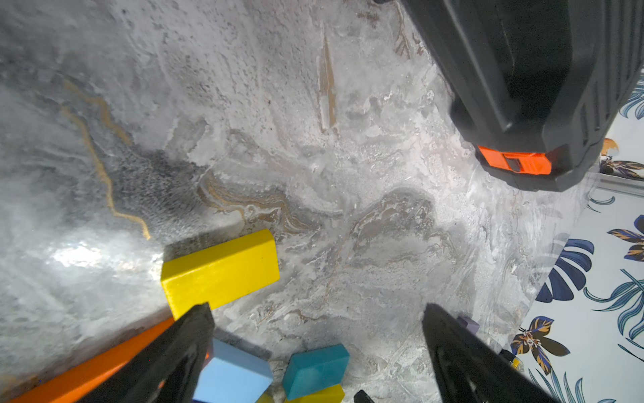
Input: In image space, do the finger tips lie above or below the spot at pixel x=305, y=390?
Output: The finger tips appear above the spot at pixel x=305, y=390 in the photo.
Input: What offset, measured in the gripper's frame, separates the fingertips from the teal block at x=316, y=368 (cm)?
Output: Move the gripper 0.1 centimeters to the left, 12.8 centimeters down and 4.7 centimeters forward.
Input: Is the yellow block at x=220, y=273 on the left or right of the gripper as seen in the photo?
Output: That's left.
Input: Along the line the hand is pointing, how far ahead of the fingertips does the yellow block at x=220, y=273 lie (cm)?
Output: The yellow block at x=220, y=273: 3.0 centimeters.
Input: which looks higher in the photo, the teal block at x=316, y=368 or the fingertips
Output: In the photo, the fingertips appear higher than the teal block at x=316, y=368.
